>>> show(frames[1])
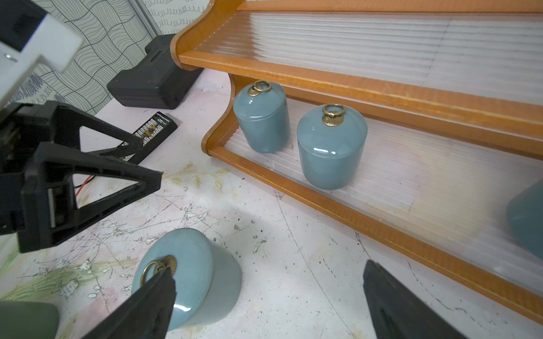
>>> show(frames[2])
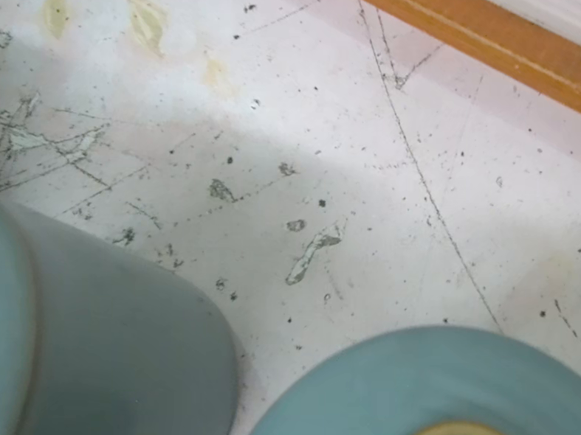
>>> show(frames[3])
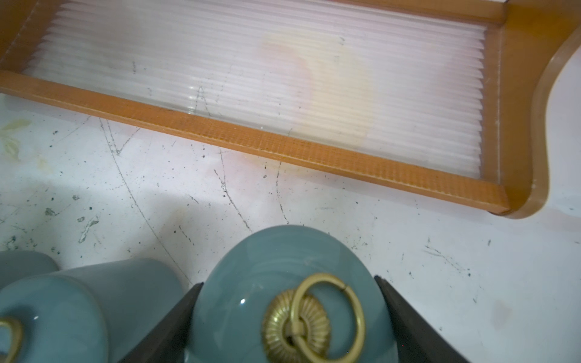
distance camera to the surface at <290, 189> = 0.183 m
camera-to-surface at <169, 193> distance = 0.185 m
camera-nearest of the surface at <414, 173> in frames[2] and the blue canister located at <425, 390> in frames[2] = the blue canister located at <425, 390> in frames[2]
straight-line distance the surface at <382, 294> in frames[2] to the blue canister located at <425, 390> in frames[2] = 0.092 m
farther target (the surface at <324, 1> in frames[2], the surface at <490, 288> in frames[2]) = the surface at <324, 1> in frames[2]
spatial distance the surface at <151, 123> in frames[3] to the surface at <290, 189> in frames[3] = 0.133 m
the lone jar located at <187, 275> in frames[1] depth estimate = 0.172 m
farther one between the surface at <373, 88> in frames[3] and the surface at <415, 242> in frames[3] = the surface at <373, 88> in frames[3]
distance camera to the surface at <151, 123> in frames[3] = 0.178 m
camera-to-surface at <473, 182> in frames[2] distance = 0.162 m
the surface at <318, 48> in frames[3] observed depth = 0.213 m
